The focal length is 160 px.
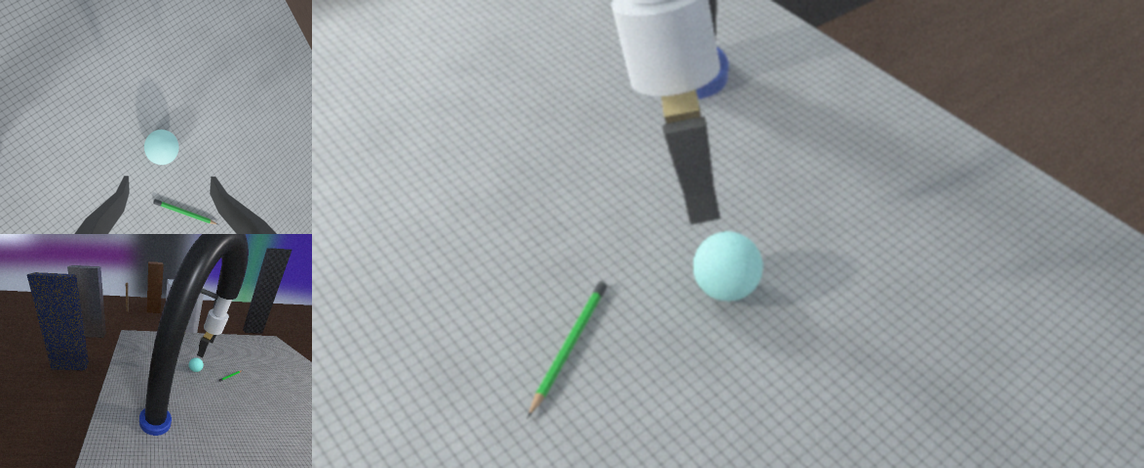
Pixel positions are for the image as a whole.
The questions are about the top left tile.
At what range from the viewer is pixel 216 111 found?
31.3 cm

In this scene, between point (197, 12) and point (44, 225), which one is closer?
point (44, 225)

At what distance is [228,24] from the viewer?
12.37 inches

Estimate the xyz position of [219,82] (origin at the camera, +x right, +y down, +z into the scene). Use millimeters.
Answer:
(123, -67, 313)

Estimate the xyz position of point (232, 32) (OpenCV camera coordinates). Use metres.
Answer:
(0.149, -0.164, 0.316)

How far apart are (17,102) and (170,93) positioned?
0.249 metres

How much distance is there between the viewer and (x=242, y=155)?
324mm

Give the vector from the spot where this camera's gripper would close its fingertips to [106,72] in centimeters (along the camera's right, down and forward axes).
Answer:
(-10.0, -15.3, 9.5)

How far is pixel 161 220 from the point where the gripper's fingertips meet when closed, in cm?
16.3

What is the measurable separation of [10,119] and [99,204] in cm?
19.8

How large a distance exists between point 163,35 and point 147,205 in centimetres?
30.8

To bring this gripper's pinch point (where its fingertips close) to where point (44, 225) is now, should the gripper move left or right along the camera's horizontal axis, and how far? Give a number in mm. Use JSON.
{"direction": "left", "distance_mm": 198}

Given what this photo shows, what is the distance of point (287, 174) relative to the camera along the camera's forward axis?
343 mm

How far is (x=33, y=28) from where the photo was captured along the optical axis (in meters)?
0.258

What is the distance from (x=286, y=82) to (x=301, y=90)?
0.130ft

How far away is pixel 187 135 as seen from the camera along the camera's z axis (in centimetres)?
30.4

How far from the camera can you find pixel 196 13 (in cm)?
30.3

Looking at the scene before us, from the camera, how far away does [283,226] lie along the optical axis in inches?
13.52

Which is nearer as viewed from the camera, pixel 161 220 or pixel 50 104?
pixel 50 104

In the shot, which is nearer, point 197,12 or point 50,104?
point 50,104

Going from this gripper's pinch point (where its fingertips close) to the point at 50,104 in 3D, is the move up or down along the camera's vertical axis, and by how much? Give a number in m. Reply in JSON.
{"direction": "up", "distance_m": 0.097}

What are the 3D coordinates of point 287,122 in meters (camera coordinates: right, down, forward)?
(0.275, 0.012, 0.341)

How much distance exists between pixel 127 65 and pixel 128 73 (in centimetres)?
1.4

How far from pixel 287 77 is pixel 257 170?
0.665 feet

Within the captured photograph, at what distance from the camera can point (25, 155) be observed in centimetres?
26.0
